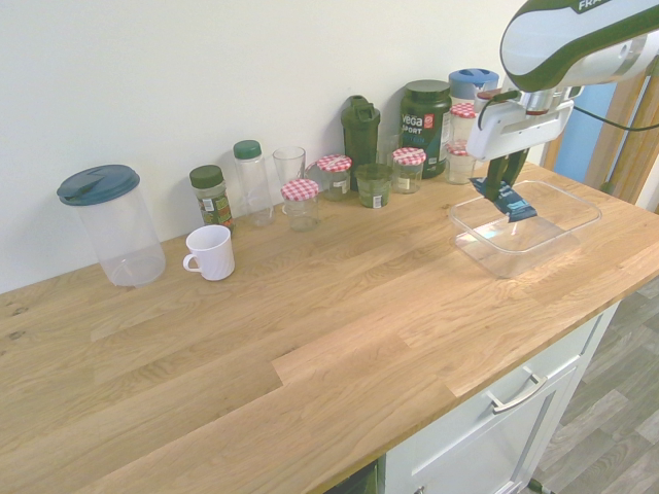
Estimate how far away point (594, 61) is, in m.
0.448
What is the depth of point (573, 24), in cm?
40.4
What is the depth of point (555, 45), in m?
0.423
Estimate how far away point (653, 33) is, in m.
0.451
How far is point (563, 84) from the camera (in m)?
0.475
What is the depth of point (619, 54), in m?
0.451
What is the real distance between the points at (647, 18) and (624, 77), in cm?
15.9
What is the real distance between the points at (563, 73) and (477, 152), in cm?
17.2
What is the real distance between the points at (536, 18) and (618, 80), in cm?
14.9
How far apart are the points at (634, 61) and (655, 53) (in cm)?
2.6
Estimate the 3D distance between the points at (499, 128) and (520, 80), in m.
0.121
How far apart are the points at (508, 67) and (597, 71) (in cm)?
9.7
